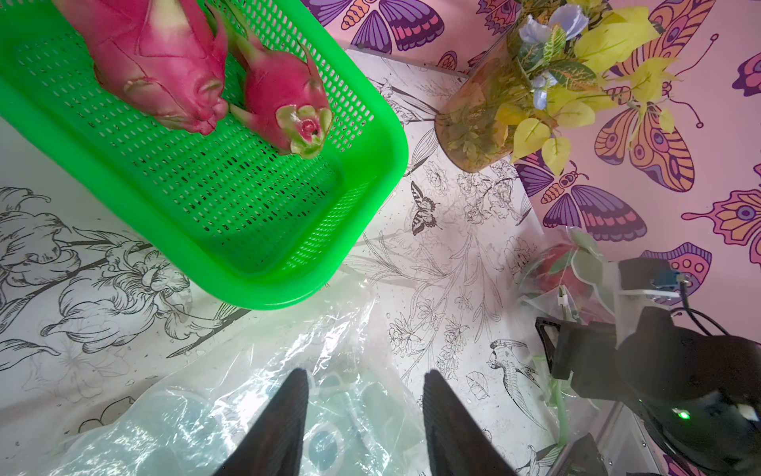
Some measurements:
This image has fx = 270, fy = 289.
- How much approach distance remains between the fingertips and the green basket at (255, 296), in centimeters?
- The green basket at (255, 296): 8.5 cm.
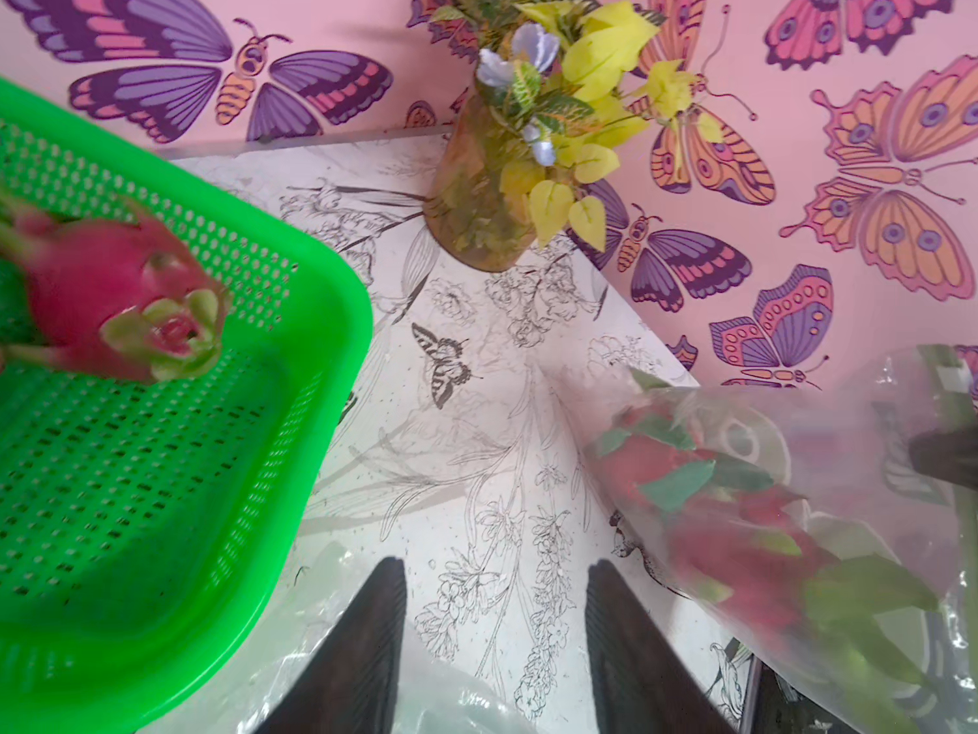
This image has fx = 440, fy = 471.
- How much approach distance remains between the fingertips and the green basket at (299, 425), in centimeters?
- The green basket at (299, 425): 15.8 cm.
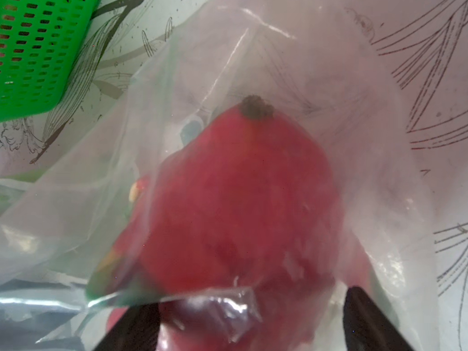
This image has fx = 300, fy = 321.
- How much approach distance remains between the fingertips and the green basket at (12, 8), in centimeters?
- The green basket at (12, 8): 15.3 cm.
